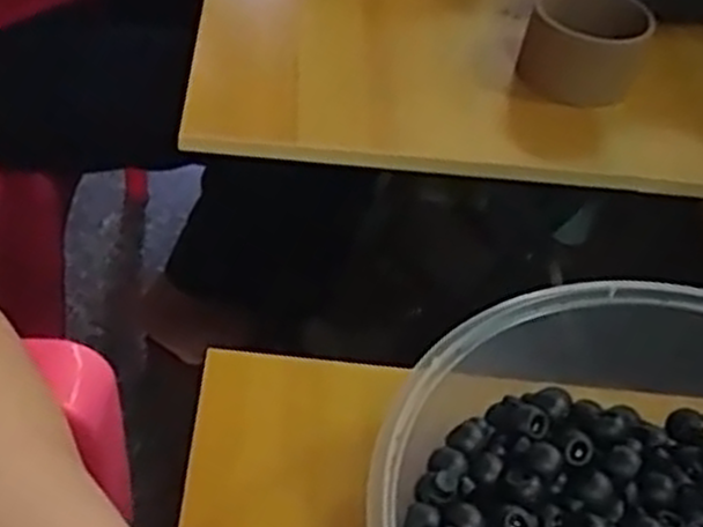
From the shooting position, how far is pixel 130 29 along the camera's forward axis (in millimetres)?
944

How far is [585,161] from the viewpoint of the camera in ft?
2.087

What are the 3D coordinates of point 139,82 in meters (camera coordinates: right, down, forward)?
(-0.211, -0.177, 0.917)

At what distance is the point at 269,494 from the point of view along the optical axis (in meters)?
0.397

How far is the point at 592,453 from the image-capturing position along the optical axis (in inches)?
14.40

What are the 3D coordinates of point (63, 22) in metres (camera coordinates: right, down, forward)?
(-0.279, -0.231, 0.894)

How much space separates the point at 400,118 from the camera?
2.093 ft

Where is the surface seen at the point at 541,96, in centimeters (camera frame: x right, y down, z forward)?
(13.8, -12.1, 70.6)

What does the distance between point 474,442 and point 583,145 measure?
37.0 centimetres

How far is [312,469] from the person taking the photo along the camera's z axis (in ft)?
1.329

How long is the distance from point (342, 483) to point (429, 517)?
8.0 centimetres

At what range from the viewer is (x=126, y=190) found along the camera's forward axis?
58.24 inches

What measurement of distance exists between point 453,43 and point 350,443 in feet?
1.354

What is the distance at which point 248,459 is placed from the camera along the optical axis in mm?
411

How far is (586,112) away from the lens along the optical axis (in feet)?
2.263
